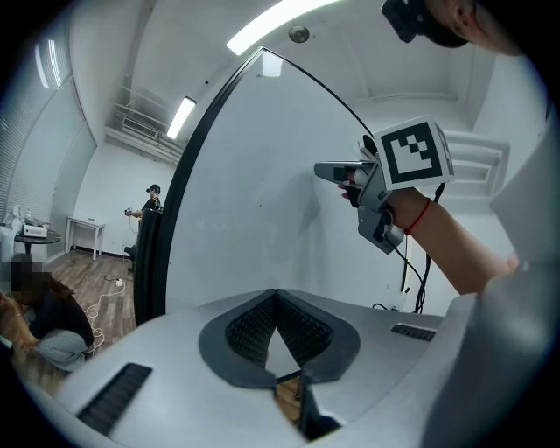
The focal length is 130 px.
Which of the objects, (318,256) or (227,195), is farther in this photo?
(318,256)

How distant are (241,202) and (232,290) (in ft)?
0.417

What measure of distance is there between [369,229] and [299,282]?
14.9 cm

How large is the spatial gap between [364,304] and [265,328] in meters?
0.462

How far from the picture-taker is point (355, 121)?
1.423 ft

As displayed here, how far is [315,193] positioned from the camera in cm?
26.3

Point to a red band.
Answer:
(418,215)

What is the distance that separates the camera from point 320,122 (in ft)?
0.987

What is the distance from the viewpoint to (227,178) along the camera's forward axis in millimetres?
178

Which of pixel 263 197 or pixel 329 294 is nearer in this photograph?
pixel 263 197

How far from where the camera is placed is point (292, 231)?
229mm

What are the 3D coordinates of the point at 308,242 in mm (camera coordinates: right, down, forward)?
(55, 36, 245)

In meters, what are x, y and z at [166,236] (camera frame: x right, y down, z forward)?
(-0.138, 0.016, 0.133)

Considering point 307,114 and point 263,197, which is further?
point 307,114

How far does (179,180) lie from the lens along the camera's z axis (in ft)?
0.472

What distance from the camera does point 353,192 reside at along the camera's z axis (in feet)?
0.684

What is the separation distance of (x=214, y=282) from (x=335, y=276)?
25.5 centimetres

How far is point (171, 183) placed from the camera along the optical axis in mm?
138
